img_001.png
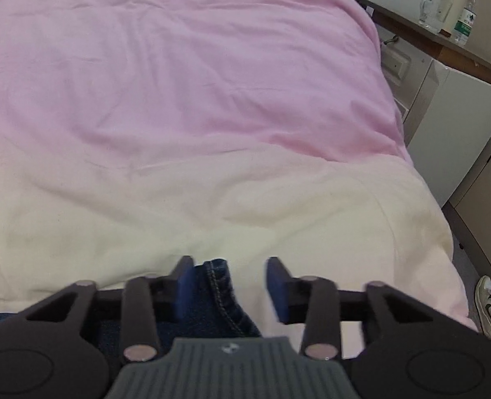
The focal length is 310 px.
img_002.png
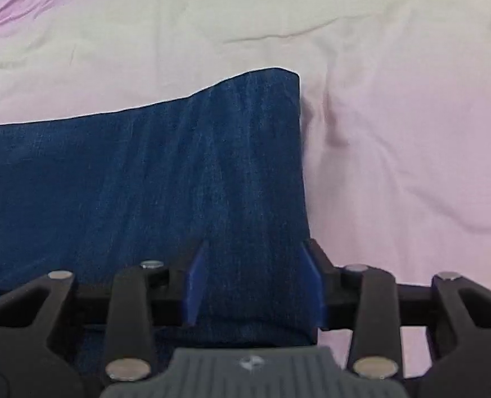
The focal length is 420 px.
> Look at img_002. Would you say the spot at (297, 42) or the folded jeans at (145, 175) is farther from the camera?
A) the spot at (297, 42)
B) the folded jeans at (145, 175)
A)
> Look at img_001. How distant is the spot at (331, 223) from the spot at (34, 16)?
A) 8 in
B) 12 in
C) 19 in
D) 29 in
C)
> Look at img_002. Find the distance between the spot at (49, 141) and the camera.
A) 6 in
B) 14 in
B)
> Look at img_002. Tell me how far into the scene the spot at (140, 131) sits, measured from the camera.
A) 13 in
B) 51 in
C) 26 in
A)
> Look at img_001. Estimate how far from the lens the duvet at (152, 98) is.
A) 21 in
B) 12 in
B)
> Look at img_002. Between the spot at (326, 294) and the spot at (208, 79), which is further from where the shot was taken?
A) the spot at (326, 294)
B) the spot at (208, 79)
B)
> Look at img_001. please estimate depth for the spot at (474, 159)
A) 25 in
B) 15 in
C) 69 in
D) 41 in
D)
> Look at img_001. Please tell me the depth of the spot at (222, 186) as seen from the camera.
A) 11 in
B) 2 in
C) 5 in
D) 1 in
A)
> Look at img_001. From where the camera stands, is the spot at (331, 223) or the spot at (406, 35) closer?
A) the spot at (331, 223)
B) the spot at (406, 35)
A)
